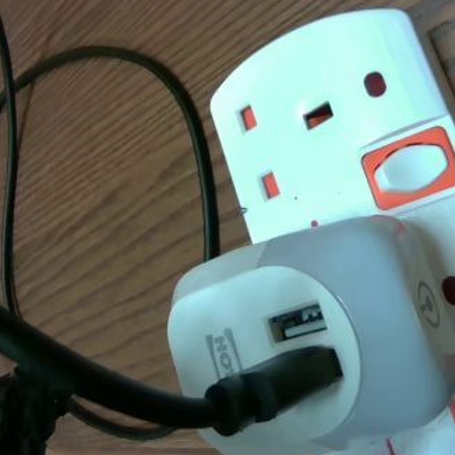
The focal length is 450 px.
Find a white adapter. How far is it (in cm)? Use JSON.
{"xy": [328, 286], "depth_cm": 8.7}
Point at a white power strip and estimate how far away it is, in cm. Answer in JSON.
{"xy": [348, 145], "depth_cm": 12.0}
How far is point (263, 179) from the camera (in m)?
0.136
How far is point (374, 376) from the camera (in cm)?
8.4
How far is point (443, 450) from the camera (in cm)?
10.9
